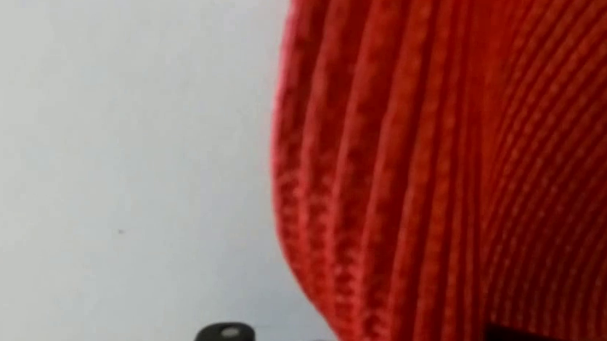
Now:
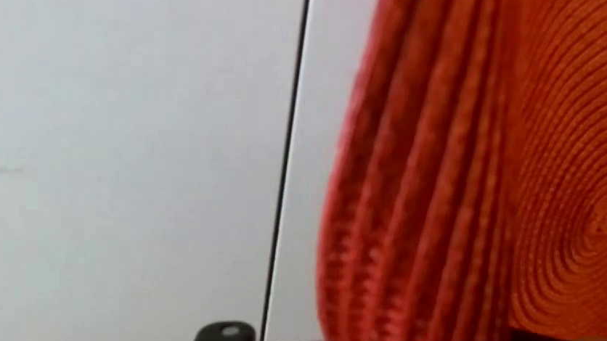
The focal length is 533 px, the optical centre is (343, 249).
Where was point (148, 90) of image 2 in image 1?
hidden
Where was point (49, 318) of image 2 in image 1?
out of view
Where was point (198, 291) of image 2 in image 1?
out of view
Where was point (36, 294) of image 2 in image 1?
out of view
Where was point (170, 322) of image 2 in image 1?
out of view
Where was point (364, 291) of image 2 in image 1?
moved
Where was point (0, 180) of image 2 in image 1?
out of view
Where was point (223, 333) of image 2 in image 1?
on the gripper
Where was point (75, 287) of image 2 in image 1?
out of view
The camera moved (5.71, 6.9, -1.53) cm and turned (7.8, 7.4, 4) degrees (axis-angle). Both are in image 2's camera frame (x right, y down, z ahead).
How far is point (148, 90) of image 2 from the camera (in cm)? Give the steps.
Match in image 1: hidden, so can't triangulate
Depth: about 15.5 cm
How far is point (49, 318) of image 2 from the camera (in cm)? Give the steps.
Match in image 1: out of view, so can't triangulate
Depth: about 17.4 cm
